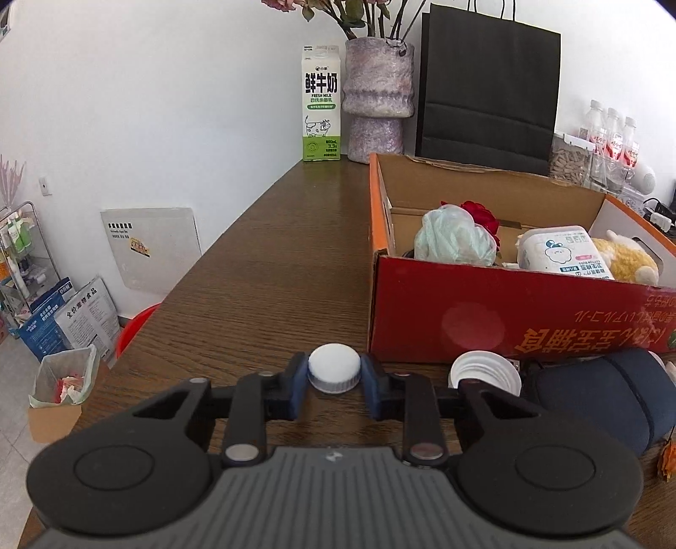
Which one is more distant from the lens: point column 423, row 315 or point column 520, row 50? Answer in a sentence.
I think point column 520, row 50.
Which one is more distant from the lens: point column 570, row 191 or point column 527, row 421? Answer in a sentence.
I think point column 570, row 191.
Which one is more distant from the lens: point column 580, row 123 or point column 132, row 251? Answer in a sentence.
I think point column 132, row 251.
